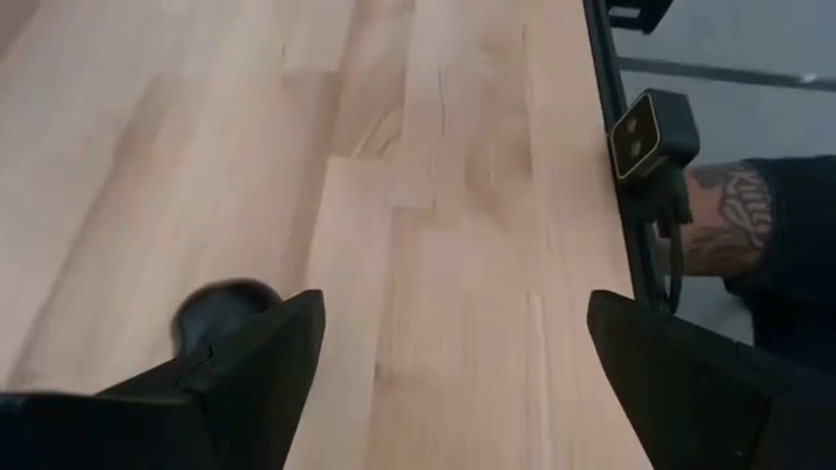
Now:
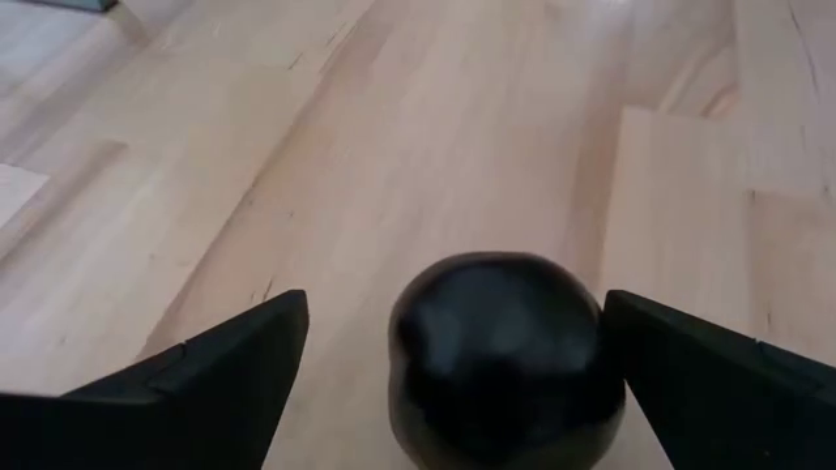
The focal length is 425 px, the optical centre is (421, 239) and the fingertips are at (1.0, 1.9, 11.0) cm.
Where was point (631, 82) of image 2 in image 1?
[336, 137]
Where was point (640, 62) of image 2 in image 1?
[343, 121]
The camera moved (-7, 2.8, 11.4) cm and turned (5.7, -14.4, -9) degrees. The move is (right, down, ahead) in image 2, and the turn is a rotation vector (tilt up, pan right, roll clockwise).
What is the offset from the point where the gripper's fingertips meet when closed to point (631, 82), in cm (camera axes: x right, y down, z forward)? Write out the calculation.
Same point in image 1: (336, 137)
Lens distortion: small
Corrected for the turn = (336, 137) rotated by (-5.7, 14.4, 9) degrees = (457, 179)
Parallax in x = 457 − 631 = -174 px
Pixels from centre = 457 − 421 = 36 px
Depth = (focal length × move right − pixels from centre × move ahead) ÷ parallax = (425 × (-7) − 36 × 11.4) ÷ (-174) = (-2975 − 410.4) ÷ (-174) = -3385.4 ÷ (-174) = 19.5 cm
Right of the camera = (x − centre x) × depth ÷ focal length = (631 − 421) × 19.5 ÷ 425 = 9.6 cm
Down from the camera = (y − centre y) × depth ÷ focal length = (82 − 239) × 19.5 ÷ 425 = -7.2 cm
Offset = (right, down, depth) − fingertips = (9.6, -7.2, 19.5) − (1.0, 1.9, 11.0) = (8.6, -9.1, 8.5) cm
Between the fingers? no
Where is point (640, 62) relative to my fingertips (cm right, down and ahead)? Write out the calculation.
Same point in image 1: (343, 121)
Lens distortion: small
Corrected for the turn = (343, 121) rotated by (-5.7, 14.4, 9) degrees = (466, 164)
Parallax in x = 466 − 640 = -174 px
Pixels from centre = 466 − 421 = 45 px
Depth = (focal length × move right − pixels from centre × move ahead) ÷ parallax = (425 × (-7) − 45 × 11.4) ÷ (-174) = (-2975 − 513) ÷ (-174) = -3488 ÷ (-174) = 20.0 cm
Right of the camera ≈ 10.4 cm
Down from the camera ≈ -8.5 cm
Offset = (right, down, depth) − fingertips = (10.4, -8.5, 20.0) − (1.0, 1.9, 11.0) = (9.4, -10.4, 9.0) cm
Between the fingers? no
